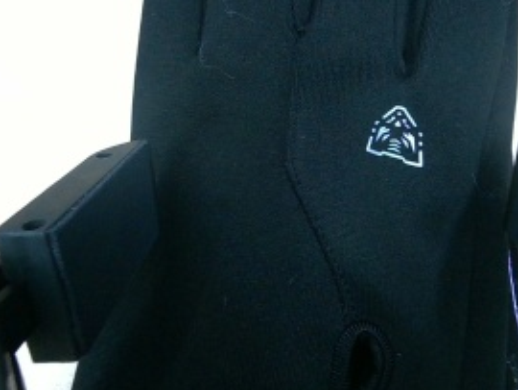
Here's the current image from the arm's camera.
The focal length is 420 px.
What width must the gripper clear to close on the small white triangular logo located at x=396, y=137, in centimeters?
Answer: Looks like 1.3 cm.
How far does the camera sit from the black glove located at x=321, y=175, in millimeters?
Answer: Roughly 103 mm from the viewpoint.
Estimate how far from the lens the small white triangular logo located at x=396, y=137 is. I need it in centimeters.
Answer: The depth is 10.5 cm.
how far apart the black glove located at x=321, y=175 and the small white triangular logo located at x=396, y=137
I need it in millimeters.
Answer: Roughly 21 mm.
